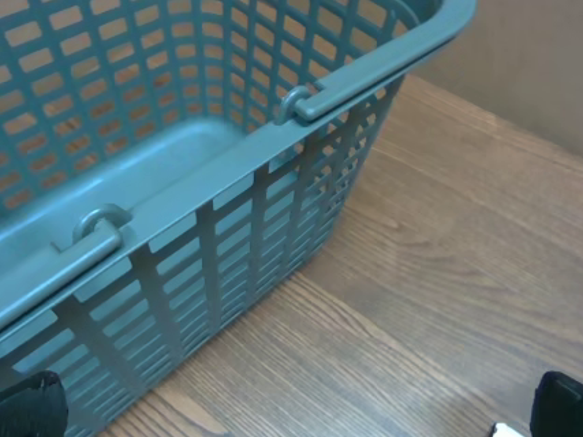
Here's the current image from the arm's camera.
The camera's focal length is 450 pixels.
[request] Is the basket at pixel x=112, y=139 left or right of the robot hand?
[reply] Left
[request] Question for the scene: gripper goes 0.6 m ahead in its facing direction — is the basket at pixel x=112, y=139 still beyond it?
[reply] Nope
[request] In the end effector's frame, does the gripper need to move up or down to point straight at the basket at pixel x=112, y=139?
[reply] Down
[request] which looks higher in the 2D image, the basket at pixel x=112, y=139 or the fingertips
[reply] The basket at pixel x=112, y=139
